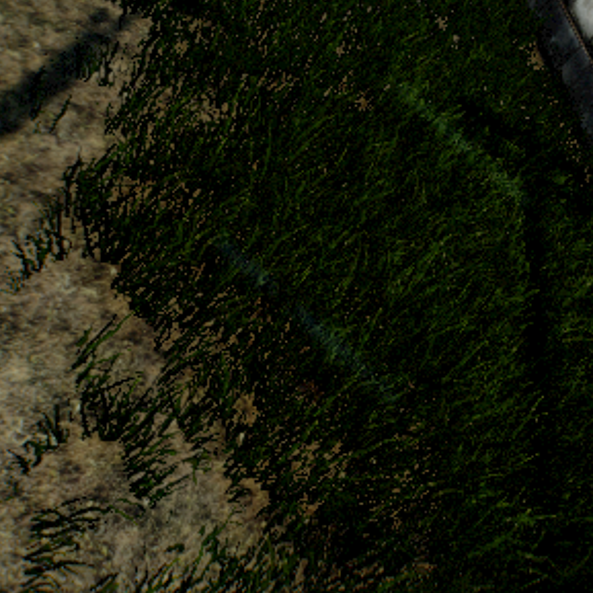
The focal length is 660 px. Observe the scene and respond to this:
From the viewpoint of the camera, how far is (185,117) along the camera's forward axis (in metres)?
5.37

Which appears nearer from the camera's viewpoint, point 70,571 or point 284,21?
point 70,571

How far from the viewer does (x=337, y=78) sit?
7.24 m

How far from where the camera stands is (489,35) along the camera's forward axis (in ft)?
32.5

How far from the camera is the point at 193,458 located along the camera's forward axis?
3777 mm

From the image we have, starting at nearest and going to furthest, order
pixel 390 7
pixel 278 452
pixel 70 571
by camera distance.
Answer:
pixel 70 571
pixel 278 452
pixel 390 7

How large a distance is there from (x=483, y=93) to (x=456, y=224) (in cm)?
305

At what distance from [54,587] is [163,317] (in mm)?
1570

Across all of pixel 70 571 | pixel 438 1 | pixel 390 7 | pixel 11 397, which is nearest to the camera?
pixel 70 571

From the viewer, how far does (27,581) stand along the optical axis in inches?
139

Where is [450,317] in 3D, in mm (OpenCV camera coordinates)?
(1229, 144, 5086)

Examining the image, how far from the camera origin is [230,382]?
4.35m

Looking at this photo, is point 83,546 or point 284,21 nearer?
point 83,546

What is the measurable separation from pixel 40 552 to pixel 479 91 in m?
6.97

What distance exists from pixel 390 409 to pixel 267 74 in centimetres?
384

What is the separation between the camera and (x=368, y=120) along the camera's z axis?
6.43 meters

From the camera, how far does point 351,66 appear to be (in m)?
6.94

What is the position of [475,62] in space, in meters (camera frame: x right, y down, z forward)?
(2.57, -3.38, 8.84)

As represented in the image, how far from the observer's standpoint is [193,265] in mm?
5005

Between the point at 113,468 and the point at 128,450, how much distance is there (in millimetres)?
127

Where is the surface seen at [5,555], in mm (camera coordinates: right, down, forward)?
(-1357, 1208, 3593)

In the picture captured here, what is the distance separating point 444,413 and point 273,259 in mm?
1744
